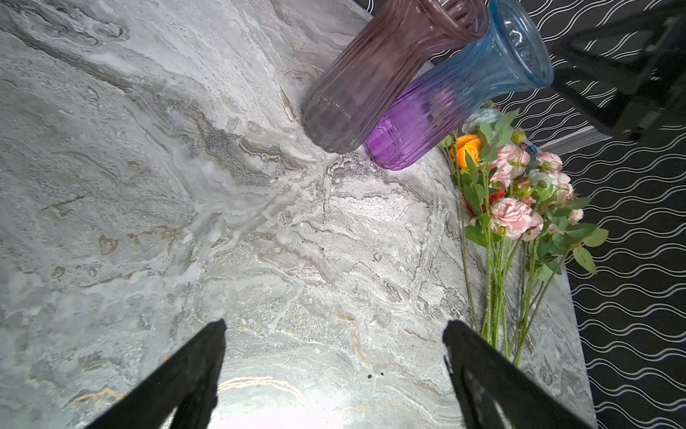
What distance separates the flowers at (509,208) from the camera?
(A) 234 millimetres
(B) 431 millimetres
(B)
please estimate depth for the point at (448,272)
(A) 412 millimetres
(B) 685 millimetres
(A)
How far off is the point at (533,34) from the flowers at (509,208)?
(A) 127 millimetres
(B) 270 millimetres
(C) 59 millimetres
(B)
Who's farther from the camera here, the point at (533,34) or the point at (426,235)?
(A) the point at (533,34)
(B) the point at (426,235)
(B)
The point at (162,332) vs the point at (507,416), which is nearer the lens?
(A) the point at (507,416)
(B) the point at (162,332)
(A)
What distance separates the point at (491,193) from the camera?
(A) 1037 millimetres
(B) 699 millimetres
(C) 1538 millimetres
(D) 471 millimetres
(D)
